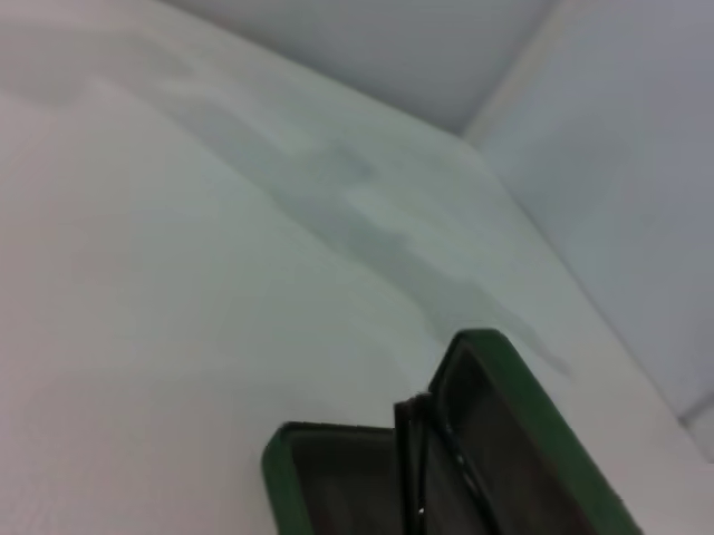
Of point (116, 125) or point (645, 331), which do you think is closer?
point (116, 125)

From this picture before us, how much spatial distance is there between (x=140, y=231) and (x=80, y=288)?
0.158 ft

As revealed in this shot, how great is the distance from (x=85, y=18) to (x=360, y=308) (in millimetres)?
249

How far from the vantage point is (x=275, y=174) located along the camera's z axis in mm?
394

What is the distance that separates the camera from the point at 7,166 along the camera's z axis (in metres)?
0.272

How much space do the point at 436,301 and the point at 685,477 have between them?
174 millimetres

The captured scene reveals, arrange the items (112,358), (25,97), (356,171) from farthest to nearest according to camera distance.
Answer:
(356,171)
(25,97)
(112,358)

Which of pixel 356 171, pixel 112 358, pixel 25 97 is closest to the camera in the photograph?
pixel 112 358

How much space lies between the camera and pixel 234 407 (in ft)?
0.788

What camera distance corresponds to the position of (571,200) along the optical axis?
54.9 cm

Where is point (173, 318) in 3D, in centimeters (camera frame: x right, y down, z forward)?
(-7.3, 1.9, 25.8)

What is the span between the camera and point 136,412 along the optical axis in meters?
0.217

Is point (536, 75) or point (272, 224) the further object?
point (536, 75)

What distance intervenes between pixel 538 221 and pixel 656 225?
0.356 ft

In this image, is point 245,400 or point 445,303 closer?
point 245,400

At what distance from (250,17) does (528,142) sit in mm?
261

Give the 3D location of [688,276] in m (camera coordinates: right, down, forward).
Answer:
(0.217, 0.005, 0.457)

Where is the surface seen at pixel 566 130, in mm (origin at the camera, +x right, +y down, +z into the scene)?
(170, -117, 573)

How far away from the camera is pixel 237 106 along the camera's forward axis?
43.9cm

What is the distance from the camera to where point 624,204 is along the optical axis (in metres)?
0.508

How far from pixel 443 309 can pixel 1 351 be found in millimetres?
232

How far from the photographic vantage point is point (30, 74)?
0.331 meters

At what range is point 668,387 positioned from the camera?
44.9 cm
